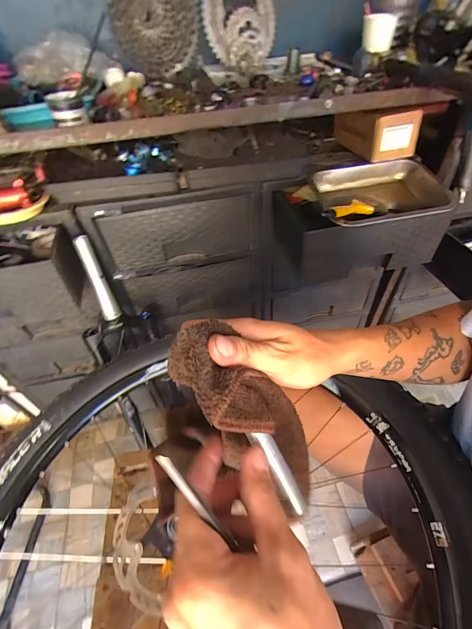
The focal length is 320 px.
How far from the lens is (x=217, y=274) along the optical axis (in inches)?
31.57

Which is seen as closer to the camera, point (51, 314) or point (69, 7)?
point (51, 314)

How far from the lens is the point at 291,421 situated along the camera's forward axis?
0.876 feet

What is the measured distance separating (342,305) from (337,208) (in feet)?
1.51

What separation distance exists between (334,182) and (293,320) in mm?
435

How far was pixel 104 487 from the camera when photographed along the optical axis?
1.02 meters

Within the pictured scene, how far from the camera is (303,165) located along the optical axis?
644 millimetres

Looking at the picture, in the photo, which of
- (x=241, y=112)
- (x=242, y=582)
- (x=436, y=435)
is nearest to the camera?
(x=242, y=582)

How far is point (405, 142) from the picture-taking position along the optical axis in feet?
2.23

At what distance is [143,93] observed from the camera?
24.07 inches

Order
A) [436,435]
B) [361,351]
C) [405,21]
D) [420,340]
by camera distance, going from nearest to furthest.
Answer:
[361,351] < [420,340] < [436,435] < [405,21]

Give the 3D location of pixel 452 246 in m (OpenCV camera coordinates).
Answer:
(0.520, -0.158, 0.751)

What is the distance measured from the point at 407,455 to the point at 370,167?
592 millimetres

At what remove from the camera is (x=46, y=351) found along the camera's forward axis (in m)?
0.85

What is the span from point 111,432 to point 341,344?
107.3 cm

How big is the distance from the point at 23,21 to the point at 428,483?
1.12 m

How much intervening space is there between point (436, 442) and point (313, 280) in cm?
38.1

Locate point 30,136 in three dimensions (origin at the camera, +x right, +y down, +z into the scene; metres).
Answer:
(-0.303, -0.259, 0.507)

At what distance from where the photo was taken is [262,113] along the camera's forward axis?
563mm

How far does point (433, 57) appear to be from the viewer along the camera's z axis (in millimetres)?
797

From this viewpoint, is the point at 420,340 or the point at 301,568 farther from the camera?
the point at 420,340

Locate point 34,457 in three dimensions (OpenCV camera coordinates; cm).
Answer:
(-32.1, 23.2, 50.0)

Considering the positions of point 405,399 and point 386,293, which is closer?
point 405,399
